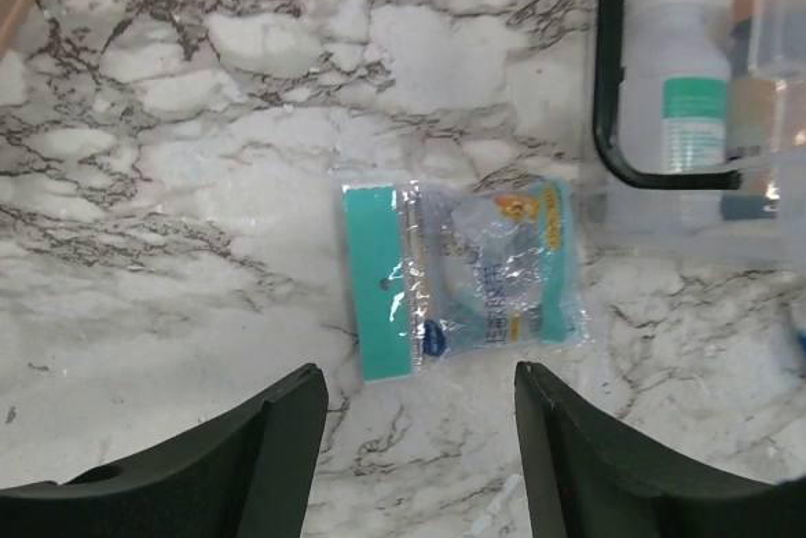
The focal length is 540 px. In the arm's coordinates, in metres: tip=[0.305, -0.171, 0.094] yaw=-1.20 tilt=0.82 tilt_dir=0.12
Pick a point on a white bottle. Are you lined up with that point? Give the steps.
White bottle: pixel (674, 92)
Spot straight below the gripper: (380, 337)
Offset right in the picture ≈ 0.102 m
Offset up in the picture ≈ 0.091 m
Picture right, in the arm's axes = (cos(yaw), sin(yaw)) = (cos(-1.20), sin(-1.20)) = (0.362, -0.932)
Picture up, in the arm's axes = (-sin(yaw), cos(yaw)) = (0.932, 0.362)
Move = offset right × picture right + offset up × picture up = 0.102 × (0.362, -0.932) + 0.091 × (0.932, 0.362) = (0.122, -0.062) m
New position = tip + move = (0.305, -0.171) + (0.122, -0.062) = (0.427, -0.233) m
Length of the move = √(0.122² + (-0.062)²) = 0.137 m
Lined up (within 0.02 m)? 0.137 ≥ 0.02, so no
